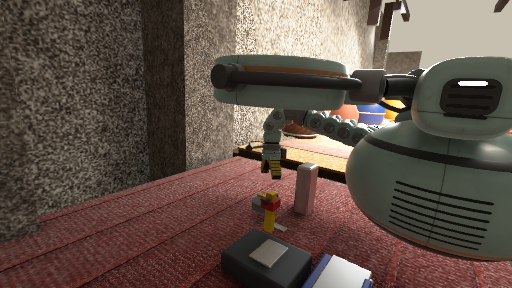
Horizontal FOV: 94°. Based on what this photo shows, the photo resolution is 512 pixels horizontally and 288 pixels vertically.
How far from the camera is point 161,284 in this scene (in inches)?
20.86

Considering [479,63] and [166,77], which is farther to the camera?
[166,77]

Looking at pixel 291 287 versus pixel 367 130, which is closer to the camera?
pixel 291 287

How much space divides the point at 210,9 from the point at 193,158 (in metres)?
0.80

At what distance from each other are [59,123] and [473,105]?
61.84 inches

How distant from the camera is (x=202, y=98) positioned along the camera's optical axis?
1.32 m

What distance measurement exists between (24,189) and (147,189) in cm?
39.5

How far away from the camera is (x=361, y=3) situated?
15.892 feet

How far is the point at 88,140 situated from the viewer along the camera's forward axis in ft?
4.38

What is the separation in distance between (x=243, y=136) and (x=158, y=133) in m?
1.14

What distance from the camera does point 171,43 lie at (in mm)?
1221

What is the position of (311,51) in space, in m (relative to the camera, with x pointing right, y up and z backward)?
(0.791, 1.318, -3.394)

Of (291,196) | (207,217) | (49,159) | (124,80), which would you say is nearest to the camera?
(207,217)

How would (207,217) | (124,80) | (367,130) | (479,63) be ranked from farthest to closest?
1. (124,80)
2. (207,217)
3. (367,130)
4. (479,63)

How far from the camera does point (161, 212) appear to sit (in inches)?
32.50

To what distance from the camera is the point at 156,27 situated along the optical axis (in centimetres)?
127.4

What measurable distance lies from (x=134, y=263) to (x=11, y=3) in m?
1.24

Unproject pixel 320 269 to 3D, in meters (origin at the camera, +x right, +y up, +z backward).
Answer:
(0.153, -0.298, -0.566)

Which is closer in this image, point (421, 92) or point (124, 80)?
point (421, 92)

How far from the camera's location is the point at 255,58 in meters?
0.33

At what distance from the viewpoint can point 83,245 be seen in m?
0.64

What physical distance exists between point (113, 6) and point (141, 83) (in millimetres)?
430

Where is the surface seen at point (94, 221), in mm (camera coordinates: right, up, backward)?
(-511, -245, -753)
